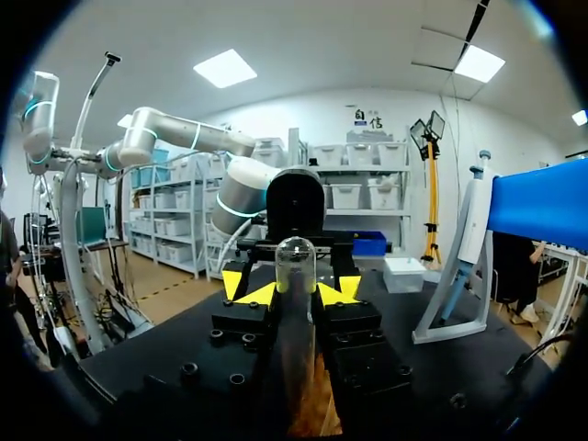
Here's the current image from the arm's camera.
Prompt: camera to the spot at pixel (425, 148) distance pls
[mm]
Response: roughly 1619 mm

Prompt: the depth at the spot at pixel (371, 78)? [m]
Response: roughly 1.91 m

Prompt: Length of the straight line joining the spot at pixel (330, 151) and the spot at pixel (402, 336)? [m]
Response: roughly 1.85 m

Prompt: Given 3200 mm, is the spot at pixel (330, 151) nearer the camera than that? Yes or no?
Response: yes

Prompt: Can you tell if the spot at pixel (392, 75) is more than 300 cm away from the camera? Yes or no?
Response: no

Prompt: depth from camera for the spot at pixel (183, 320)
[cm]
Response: roughly 30 cm

